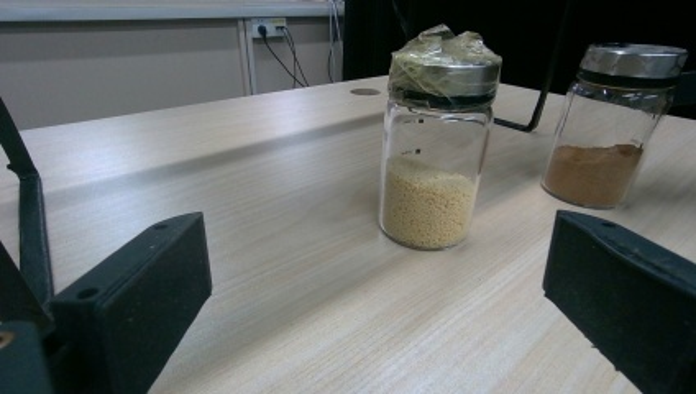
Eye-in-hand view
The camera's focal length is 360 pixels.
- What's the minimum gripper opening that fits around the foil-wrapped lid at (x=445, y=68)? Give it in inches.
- 2.1 inches
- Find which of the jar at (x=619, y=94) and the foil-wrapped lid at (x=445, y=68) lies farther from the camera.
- the jar
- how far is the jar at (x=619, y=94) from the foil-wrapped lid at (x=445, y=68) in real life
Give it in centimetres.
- 14.3 centimetres
